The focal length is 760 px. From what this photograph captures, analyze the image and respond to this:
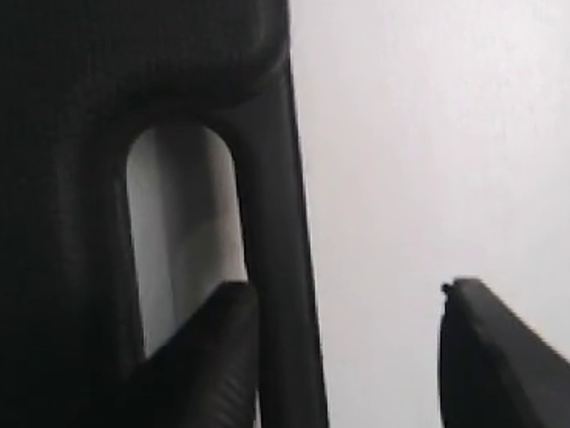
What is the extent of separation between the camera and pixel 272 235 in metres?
0.14

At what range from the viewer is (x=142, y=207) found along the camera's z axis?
191mm

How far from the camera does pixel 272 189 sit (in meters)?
0.14

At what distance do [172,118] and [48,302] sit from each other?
38 millimetres

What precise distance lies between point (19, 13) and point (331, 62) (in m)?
0.09

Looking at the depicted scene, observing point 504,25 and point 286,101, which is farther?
point 504,25

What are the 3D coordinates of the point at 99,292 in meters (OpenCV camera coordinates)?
(-0.032, 0.014, 0.139)

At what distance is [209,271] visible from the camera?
0.637 ft

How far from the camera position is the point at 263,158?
0.14m

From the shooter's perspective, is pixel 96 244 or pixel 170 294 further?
pixel 170 294

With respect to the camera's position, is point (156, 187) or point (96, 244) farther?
point (156, 187)

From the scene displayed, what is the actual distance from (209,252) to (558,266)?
3.80 inches

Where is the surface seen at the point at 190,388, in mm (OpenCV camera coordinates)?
(-10, 19, 85)

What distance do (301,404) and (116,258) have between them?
0.144 feet

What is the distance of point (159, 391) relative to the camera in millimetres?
84

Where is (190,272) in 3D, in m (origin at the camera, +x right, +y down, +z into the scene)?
(-0.023, 0.014, 0.194)

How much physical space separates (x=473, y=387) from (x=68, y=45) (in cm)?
8.7

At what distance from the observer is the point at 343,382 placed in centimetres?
20.4

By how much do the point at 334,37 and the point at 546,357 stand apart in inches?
4.80

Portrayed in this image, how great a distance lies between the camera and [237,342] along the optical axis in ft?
0.33

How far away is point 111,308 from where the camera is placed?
0.14 m
